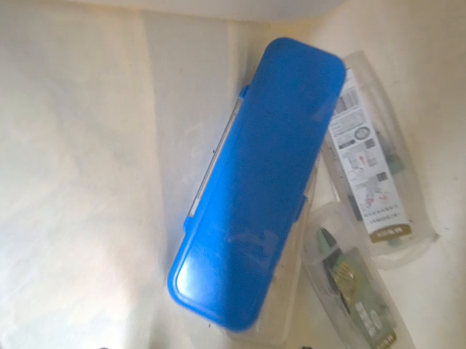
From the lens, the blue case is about 6 inches away.
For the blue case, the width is 2 inches.
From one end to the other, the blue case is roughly 6 inches.
